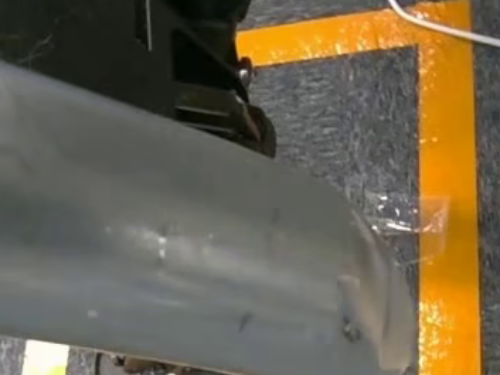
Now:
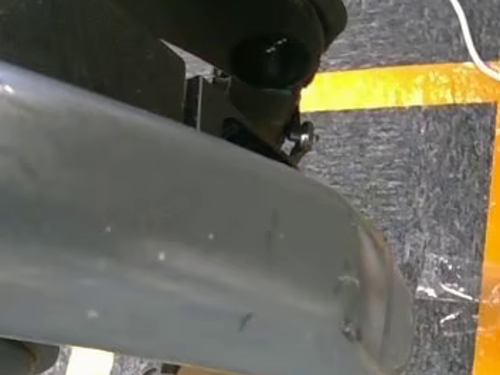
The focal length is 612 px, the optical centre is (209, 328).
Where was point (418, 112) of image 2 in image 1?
[345, 60]
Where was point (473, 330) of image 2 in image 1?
[416, 260]
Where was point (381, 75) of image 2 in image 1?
[307, 28]
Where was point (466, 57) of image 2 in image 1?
[385, 4]
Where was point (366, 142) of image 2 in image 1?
[299, 92]
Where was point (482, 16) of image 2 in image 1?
out of view
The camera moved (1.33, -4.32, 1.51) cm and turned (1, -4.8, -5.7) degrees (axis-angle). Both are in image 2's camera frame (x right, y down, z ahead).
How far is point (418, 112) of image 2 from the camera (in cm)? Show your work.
Same point in image 1: (345, 60)
Lens distortion: small
With the camera's turn undone = (345, 60) rotated by (-1, 4.8, 5.7) degrees = (425, 84)
Shift in y = 84 - 112 = -28 px
Pixels from centre = 84 - 328 = -244 px
Depth = (focal length * move down - pixels from centre * move ahead) / shift = (612 * (-4.32) - (-244) * 1.51) / (-28) = (-2643.84 - (-368.44)) / (-28) = -2275.4 / (-28) = 81.3 cm
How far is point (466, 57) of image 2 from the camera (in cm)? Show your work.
Same point in image 1: (385, 4)
Lens distortion: small
With the camera's turn undone = (385, 4) rotated by (-1, 4.8, 5.7) degrees = (472, 30)
Shift in y = 30 - 57 = -27 px
Pixels from centre = 30 - 328 = -298 px
Depth = (focal length * move down - pixels from centre * move ahead) / shift = (612 * (-4.32) - (-298) * 1.51) / (-27) = (-2643.84 - (-449.98)) / (-27) = -2193.86 / (-27) = 81.3 cm
